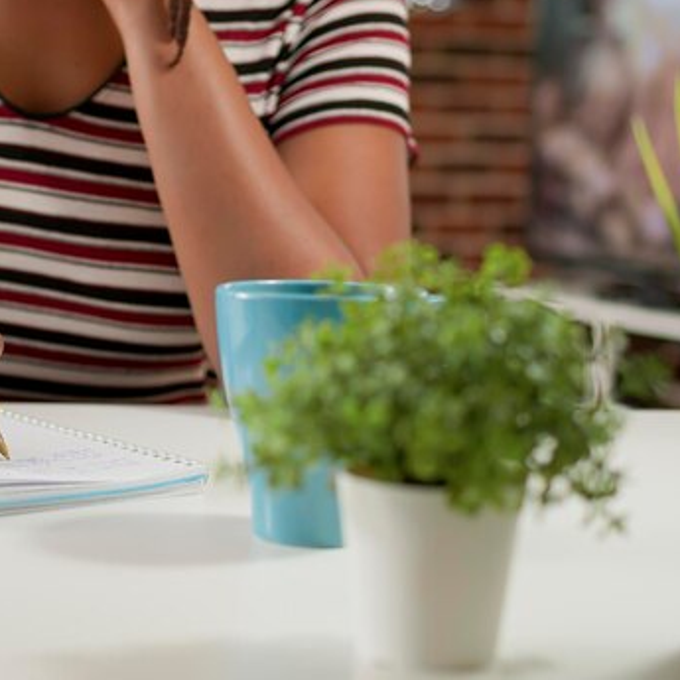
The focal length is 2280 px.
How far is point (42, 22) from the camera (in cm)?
124.2
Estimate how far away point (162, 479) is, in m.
0.917
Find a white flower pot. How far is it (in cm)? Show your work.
Location: (422, 576)
Edges: (371, 479), (470, 667)
Size in pixels = √((470 - 371)² + (667 - 479)²) = 212 px
True size ≈ 6.3 cm
Distance from the camera = focal length · true size / size in pixels = 2280 · 6.3 / 212 = 67.8 cm
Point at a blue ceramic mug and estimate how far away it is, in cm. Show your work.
Location: (245, 373)
Edges: (267, 280), (294, 544)
Size in pixels = √((294 - 267)² + (544 - 280)²) = 265 px
True size ≈ 9.6 cm
Distance from the camera = focal length · true size / size in pixels = 2280 · 9.6 / 265 = 82.6 cm
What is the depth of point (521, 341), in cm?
65.8
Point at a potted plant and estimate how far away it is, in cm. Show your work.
Location: (438, 440)
Edges: (418, 665), (454, 263)
Size in pixels = √((454 - 418)² + (665 - 263)²) = 404 px
True size ≈ 11.7 cm
Distance from the camera = focal length · true size / size in pixels = 2280 · 11.7 / 404 = 66.0 cm
